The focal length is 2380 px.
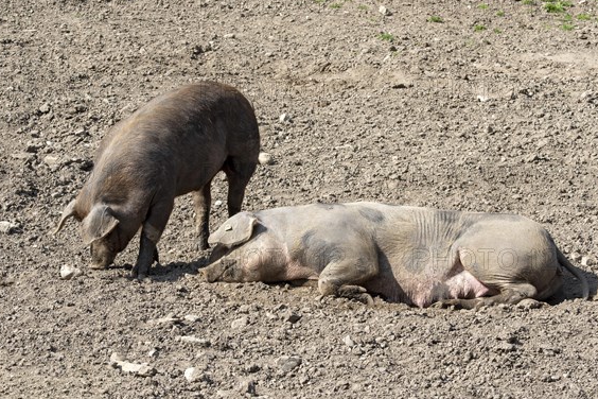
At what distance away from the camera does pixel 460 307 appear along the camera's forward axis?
17.0m

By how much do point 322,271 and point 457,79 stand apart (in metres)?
8.65

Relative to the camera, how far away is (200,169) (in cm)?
1857

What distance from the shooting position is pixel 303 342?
15.2m

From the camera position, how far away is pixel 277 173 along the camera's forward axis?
71.2 ft

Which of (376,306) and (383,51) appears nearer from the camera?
(376,306)

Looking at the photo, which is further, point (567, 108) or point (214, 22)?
point (214, 22)

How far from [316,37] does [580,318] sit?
12.4 metres

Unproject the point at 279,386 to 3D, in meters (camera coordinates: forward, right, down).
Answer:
(13.83, -0.11, 1.09)

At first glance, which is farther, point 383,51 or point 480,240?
point 383,51

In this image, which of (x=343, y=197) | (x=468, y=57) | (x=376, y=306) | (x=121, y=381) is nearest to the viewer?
(x=121, y=381)

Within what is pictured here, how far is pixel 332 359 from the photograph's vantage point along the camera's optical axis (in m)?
14.6

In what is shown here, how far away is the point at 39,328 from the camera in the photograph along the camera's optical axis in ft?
50.5

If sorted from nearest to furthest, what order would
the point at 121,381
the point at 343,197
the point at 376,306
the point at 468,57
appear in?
the point at 121,381, the point at 376,306, the point at 343,197, the point at 468,57

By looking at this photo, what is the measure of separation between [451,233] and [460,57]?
931 cm

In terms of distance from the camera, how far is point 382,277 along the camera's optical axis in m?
17.4

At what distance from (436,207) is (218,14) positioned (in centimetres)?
1025

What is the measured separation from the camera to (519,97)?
24486 mm

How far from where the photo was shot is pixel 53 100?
24.0 metres

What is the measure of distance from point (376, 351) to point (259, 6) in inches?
621

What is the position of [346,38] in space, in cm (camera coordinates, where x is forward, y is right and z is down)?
(2776, 55, -187)

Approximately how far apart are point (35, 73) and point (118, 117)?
7.43ft

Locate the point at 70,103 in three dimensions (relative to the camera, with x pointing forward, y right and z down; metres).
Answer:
(23.83, -2.28, -0.96)
